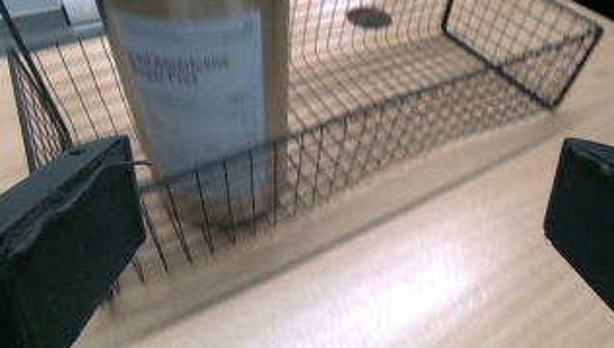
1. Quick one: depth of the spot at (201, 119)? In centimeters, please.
Depth: 19.7 centimeters.
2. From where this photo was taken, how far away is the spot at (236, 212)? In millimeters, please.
It's about 261 millimeters away.
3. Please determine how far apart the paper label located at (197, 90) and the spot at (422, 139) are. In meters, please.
Looks like 0.204 meters.
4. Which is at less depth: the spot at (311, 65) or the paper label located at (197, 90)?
The paper label located at (197, 90) is nearer the lens.
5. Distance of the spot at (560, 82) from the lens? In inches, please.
I'd say 15.1 inches.
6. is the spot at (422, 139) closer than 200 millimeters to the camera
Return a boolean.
false
